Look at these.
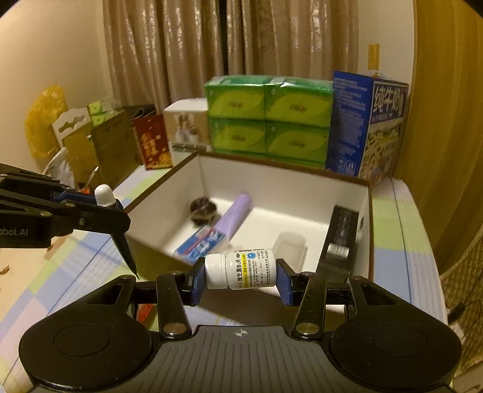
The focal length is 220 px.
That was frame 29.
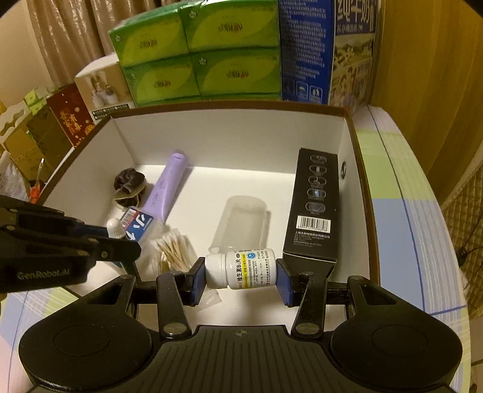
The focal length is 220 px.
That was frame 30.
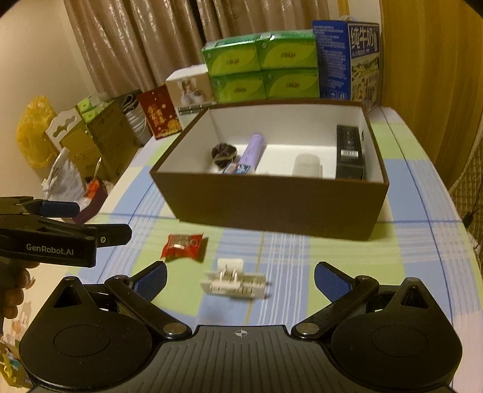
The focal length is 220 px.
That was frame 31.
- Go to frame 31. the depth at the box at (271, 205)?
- 304 millimeters
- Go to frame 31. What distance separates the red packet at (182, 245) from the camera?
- 344 millimeters
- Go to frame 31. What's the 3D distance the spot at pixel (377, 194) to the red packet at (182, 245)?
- 286 millimeters
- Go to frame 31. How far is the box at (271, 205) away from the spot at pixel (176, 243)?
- 162 millimeters
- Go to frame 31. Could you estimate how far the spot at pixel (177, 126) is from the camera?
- 637 millimeters
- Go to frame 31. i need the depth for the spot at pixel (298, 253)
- 321 millimeters
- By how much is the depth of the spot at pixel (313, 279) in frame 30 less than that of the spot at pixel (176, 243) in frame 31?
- 257 millimeters
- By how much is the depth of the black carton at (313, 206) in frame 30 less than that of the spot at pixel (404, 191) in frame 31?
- 156 millimeters
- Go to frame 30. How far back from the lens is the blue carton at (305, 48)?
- 255 millimeters
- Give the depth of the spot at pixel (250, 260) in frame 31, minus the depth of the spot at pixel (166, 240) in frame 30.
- 81 millimeters
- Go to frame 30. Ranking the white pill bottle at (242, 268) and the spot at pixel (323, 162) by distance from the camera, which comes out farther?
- the spot at pixel (323, 162)
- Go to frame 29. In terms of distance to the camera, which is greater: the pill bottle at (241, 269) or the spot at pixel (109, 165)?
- the spot at pixel (109, 165)
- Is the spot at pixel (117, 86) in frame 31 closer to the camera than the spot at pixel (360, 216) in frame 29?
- no
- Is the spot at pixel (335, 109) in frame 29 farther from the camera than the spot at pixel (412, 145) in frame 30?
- no
